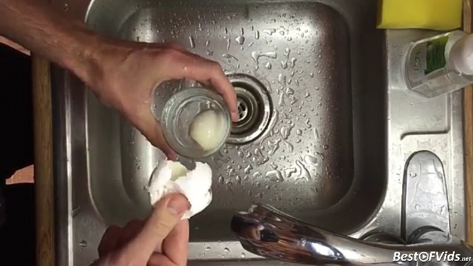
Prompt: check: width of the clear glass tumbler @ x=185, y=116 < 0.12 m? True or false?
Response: True

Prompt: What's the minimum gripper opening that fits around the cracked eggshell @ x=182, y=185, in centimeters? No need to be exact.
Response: 6 cm

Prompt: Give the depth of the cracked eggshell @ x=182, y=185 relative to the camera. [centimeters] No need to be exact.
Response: 95 cm

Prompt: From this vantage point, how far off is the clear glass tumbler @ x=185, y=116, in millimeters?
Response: 1012 mm

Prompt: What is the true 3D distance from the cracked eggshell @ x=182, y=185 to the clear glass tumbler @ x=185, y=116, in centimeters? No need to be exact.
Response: 10 cm

